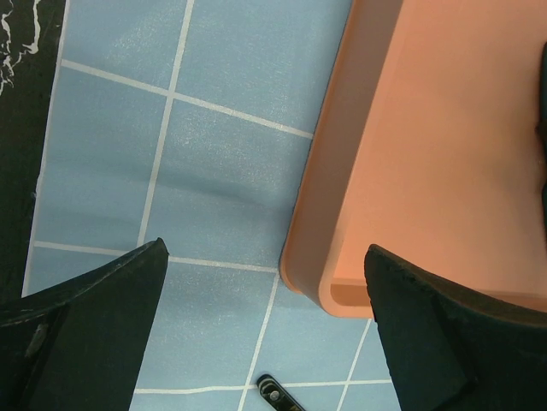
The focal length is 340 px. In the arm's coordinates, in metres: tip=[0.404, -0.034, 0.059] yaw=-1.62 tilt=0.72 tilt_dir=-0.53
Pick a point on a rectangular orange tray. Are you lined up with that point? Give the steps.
Rectangular orange tray: at (426, 167)
Spot straight below the gripper: (237, 225)
Gap right in the picture ~ 0.114 m
Gap up in the picture ~ 0.029 m
Picture right, in the arm's axes = (cos(yaw), sin(yaw)) = (cos(-1.62), sin(-1.62)) = (-0.049, -0.999)
Picture up, in the arm's axes = (-sin(yaw), cos(yaw)) = (0.999, -0.049)
Move = gap right * picture right + gap up * picture up = 0.114 * (-0.049, -0.999) + 0.029 * (0.999, -0.049) = (0.023, -0.115) m
New position = tip + move = (0.404, -0.034) + (0.023, -0.115) = (0.427, -0.149) m
Distance to move = sqrt(0.023**2 + (-0.115)**2) = 0.117 m
Lined up (within 0.02 m)? 0.117 >= 0.02, so no
